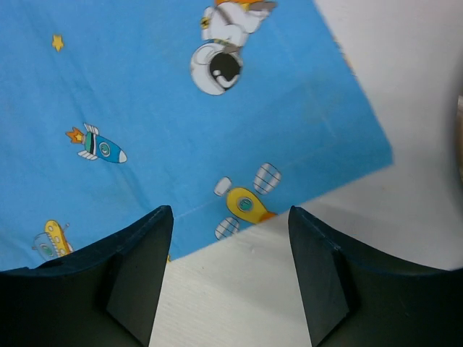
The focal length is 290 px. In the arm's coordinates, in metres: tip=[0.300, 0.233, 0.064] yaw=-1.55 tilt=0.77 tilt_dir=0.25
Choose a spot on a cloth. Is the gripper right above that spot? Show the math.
Cloth: at (132, 115)
Spot straight below the gripper: (247, 193)
Gap right in the picture ≈ -0.086 m
Gap up in the picture ≈ 0.058 m
Picture right, in the arm's axes = (cos(yaw), sin(yaw)) = (cos(-1.55), sin(-1.55)) = (0.021, -1.000)
Picture up, in the arm's axes = (-sin(yaw), cos(yaw)) = (1.000, 0.021)
Move = gap right * picture right + gap up * picture up = -0.086 * (0.021, -1.000) + 0.058 * (1.000, 0.021) = (0.056, 0.087) m
New position = tip + move = (0.300, 0.233) + (0.056, 0.087) = (0.356, 0.320) m
Distance to move = sqrt(0.056^2 + 0.087^2) = 0.103 m
Lined up (within 0.02 m)? 0.103 >= 0.02, so no
